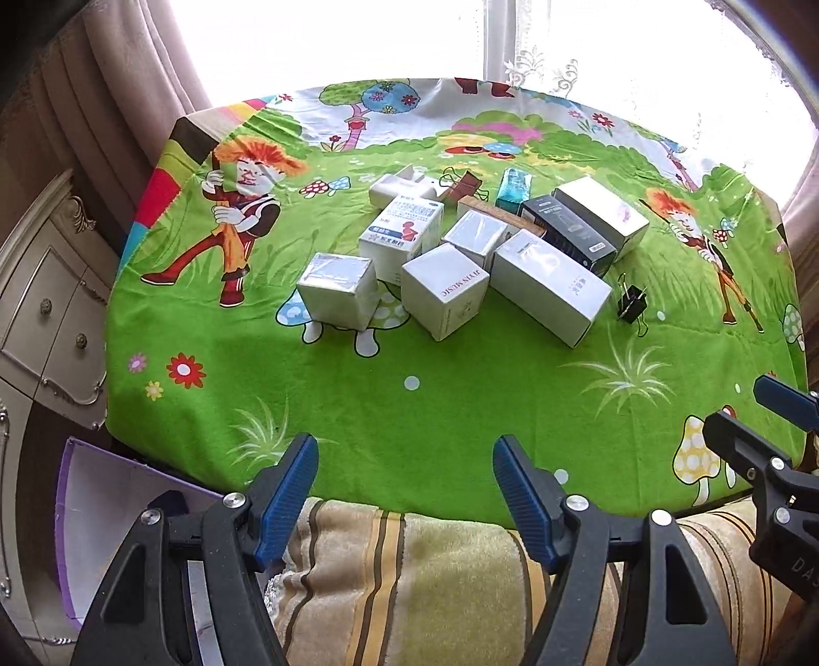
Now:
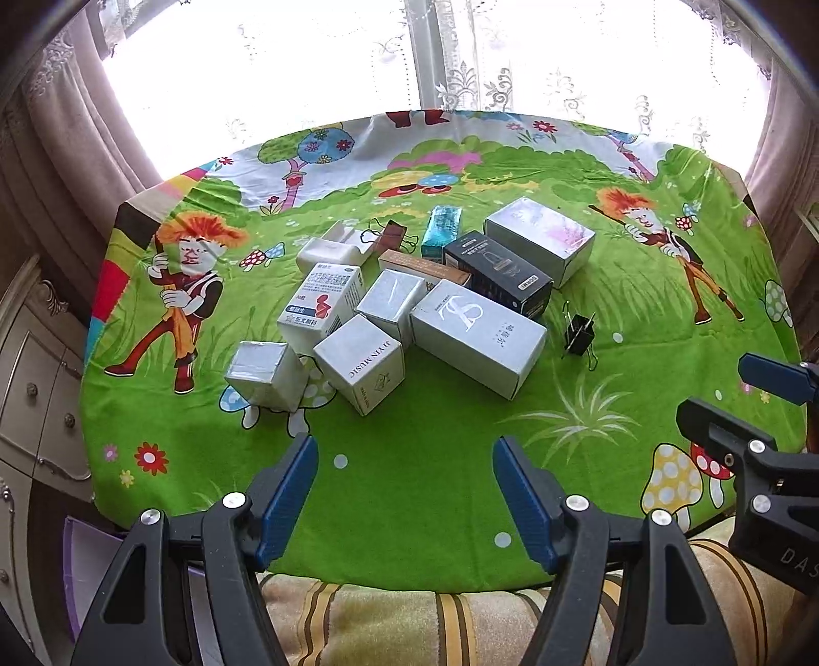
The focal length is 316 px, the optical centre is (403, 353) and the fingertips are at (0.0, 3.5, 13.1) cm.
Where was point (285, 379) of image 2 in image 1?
[364, 294]
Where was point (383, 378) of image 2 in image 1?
[466, 305]
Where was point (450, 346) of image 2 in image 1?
[528, 288]
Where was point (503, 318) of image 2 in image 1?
[577, 272]
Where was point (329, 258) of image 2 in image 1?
[406, 194]
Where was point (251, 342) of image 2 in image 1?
[329, 255]
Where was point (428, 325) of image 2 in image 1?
[511, 264]
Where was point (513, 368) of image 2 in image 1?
[587, 315]
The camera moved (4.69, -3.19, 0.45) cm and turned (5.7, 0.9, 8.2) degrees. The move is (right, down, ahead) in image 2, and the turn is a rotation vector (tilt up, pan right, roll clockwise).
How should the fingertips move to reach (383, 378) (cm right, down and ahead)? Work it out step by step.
In image 1: (466, 305)
Lens distortion: small
With the camera's turn undone = (466, 305) rotated by (-5.7, -0.9, -8.2) degrees = (455, 329)
Shift in x = 455 - 383 = 72 px
Pixels from centre = 455 - 403 = 52 px
Depth = (focal length · move right - pixels from centre · move ahead) / shift = (316 · 4.69 - 52 · 0.45) / 72 = (1482.04 - 23.4) / 72 = 1458.64 / 72 = 20.3 cm
Right of the camera = (x - centre x) · depth / focal length = (383 - 403) · 20.3 / 316 = -1.3 cm
Down from the camera = (y - centre y) · depth / focal length = (378 - 353) · 20.3 / 316 = 1.6 cm
Offset = (right, down, depth) - fingertips = (-1.3, 1.6, 20.3) - (0.0, 3.5, 13.1) = (-1.3, -1.9, 7.2) cm
Would the fingertips close on that exact spot? no
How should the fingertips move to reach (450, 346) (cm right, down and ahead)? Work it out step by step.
In image 1: (528, 288)
Lens distortion: too large to triangulate
Depth ≈ 20.4 cm
Right of the camera = (x - centre x) · depth / focal length = (450 - 403) · 20.4 / 316 = 3.0 cm
Down from the camera = (y - centre y) · depth / focal length = (346 - 353) · 20.4 / 316 = -0.5 cm
Offset = (right, down, depth) - fingertips = (3.0, -0.5, 20.4) - (0.0, 3.5, 13.1) = (3.0, -4.0, 7.3) cm
Would the fingertips close on that exact spot? no
